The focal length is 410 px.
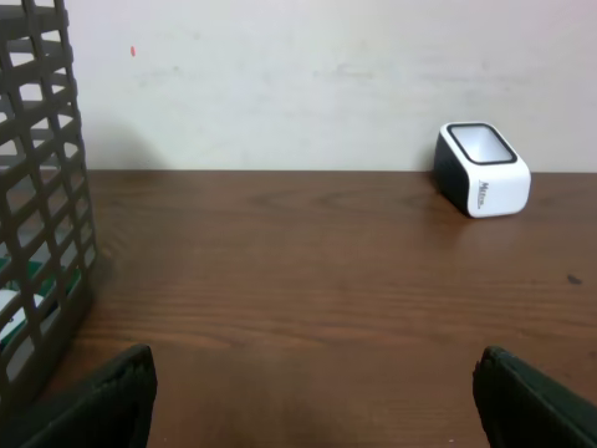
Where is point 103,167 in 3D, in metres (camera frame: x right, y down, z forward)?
(-0.290, -0.085, 0.612)

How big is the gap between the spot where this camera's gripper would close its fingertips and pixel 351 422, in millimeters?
197

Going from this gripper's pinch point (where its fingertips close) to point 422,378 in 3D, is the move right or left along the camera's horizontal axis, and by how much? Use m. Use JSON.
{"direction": "right", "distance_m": 0.088}

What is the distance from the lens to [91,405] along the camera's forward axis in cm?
7.4

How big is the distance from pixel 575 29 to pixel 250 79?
0.44 m

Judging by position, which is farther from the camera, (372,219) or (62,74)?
(372,219)

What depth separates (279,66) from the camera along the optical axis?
1.774 feet

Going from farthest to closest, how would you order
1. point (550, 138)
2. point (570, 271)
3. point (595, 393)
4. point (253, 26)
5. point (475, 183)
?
point (550, 138) > point (253, 26) > point (475, 183) > point (570, 271) > point (595, 393)

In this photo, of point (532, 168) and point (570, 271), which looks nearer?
point (570, 271)

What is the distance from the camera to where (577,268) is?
40.8cm

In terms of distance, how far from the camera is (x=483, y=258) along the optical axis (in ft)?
1.39

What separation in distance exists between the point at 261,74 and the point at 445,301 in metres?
0.38

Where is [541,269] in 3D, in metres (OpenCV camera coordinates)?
(0.251, 0.047, 0.405)

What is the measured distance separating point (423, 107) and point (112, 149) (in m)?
0.45

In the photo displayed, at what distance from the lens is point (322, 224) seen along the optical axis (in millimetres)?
481

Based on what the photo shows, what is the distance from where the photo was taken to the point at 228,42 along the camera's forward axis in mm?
525

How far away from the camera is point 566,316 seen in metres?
0.35

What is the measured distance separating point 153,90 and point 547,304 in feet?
1.75

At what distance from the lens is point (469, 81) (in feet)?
1.81

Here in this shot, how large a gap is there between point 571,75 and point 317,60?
14.13 inches

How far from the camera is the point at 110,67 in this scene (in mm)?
539

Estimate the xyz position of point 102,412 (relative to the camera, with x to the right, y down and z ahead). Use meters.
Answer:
(-0.037, 0.036, 0.078)

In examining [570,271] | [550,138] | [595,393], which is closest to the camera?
[595,393]

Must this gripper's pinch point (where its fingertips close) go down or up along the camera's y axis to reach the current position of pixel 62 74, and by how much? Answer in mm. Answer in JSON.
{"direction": "up", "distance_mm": 138}

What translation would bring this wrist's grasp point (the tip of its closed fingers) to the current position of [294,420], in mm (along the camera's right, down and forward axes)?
(-5, 95, 170)

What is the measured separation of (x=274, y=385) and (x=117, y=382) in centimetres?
22.2

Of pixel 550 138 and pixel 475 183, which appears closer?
pixel 475 183
